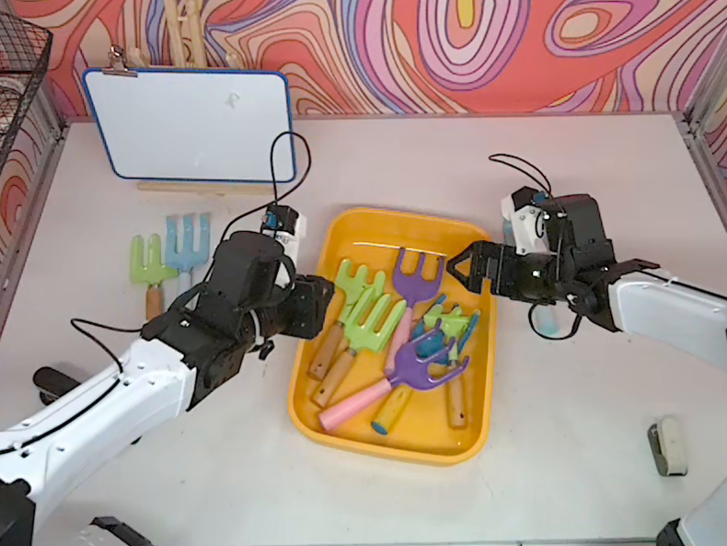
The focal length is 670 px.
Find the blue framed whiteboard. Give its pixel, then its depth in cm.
(238, 114), 98.8 cm
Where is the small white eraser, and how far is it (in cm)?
(668, 441), 82.7 cm
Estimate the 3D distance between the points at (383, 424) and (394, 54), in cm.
61.7
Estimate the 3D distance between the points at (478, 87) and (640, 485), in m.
0.68
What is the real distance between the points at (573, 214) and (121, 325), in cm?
48.8
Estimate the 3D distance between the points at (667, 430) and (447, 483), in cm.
28.0
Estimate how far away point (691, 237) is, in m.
1.06
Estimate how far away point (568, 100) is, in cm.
125.0
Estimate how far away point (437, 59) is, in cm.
117.5
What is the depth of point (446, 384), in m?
0.90
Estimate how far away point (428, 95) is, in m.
1.24
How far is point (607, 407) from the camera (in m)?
0.89
